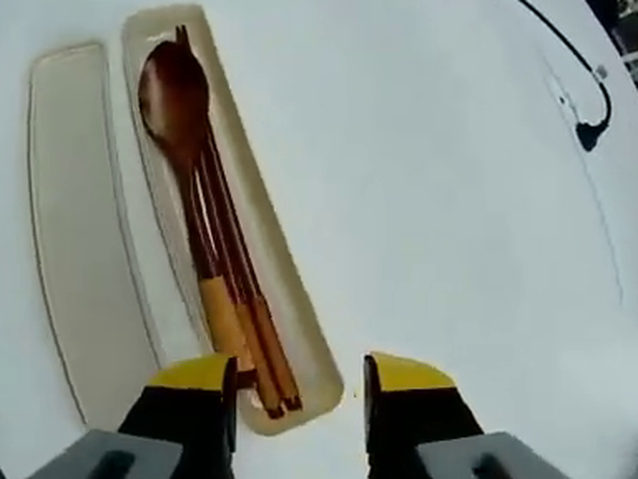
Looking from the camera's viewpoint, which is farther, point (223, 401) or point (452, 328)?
point (452, 328)

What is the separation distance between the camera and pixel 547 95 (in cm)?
32.0

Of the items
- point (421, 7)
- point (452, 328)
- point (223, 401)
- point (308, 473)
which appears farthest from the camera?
point (421, 7)

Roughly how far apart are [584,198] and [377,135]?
27.2cm

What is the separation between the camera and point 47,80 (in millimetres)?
149

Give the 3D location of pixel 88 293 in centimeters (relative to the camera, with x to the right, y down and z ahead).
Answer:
(-11.1, 2.9, 14.4)

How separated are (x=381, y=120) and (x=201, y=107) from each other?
4.64 inches

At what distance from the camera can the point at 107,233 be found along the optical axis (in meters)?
0.15

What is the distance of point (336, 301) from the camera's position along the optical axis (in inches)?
7.37

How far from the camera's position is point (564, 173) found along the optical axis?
0.30 metres

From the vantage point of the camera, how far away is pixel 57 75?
15.2 cm

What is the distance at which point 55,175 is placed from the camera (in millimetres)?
146

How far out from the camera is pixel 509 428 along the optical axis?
21.6 cm

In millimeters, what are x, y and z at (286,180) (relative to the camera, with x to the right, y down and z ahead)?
(-18, -32, 191)

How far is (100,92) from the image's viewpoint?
0.16m

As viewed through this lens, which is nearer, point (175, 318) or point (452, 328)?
point (175, 318)

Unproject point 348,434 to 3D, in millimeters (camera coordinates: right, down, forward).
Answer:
(18, 110, 175)

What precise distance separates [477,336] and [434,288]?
5.2 cm

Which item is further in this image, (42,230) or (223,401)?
(42,230)

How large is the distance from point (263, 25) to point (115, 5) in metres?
0.11

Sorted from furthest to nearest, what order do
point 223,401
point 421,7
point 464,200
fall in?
1. point 421,7
2. point 464,200
3. point 223,401

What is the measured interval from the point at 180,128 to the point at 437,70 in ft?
0.69

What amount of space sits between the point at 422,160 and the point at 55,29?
272 mm
